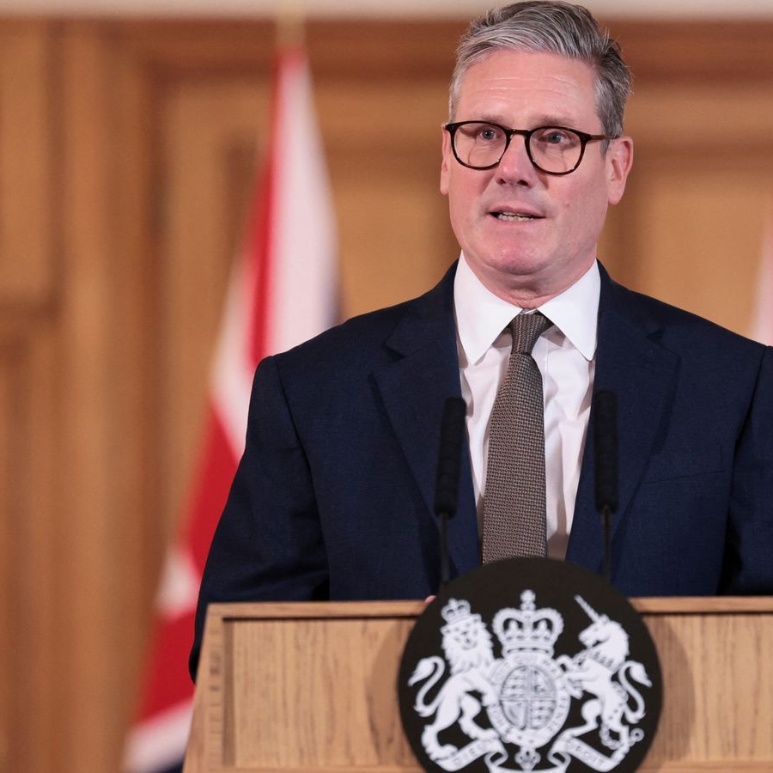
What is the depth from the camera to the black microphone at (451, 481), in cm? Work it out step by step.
Edge pixels: (456, 396), (439, 588)
True size parallel to the image plane ≈ 15.6 cm
Apparent size = √((456 - 439)² + (588 - 396)²) = 193 px
Focal length ≈ 6090 px
Distance from the camera = focal length · true size / apparent size = 6090 · 15.6 / 193 = 492.2 cm
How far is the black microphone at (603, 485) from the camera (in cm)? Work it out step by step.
Edge pixels: (604, 390), (608, 577)
True size parallel to the image plane ≈ 15.2 cm
Apparent size = √((608 - 604)² + (577 - 390)²) = 187 px
Distance from the camera = focal length · true size / apparent size = 6090 · 15.2 / 187 = 495.0 cm
